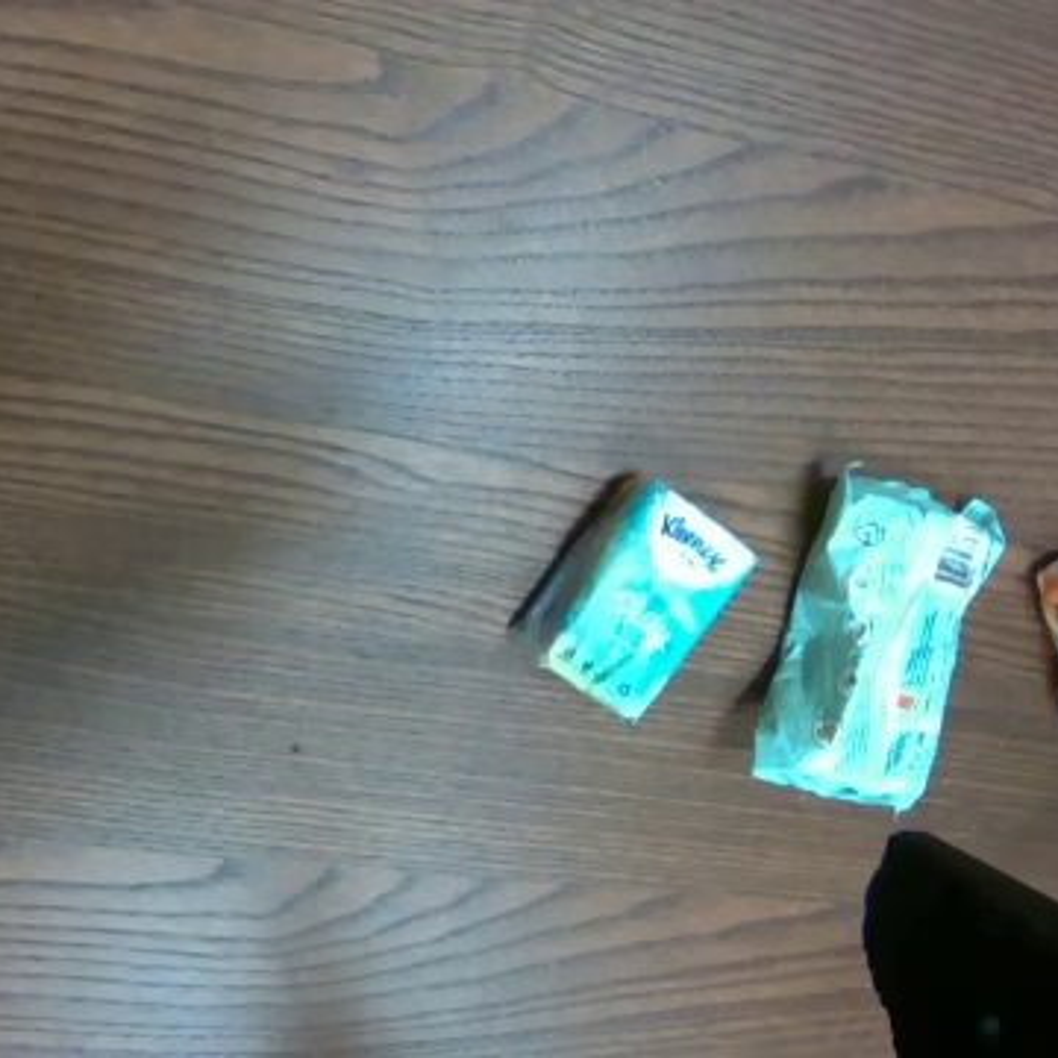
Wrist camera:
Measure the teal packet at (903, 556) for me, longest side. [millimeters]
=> 115
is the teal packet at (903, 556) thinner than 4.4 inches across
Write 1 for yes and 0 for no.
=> 1
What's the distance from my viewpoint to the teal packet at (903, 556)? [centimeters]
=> 34.3
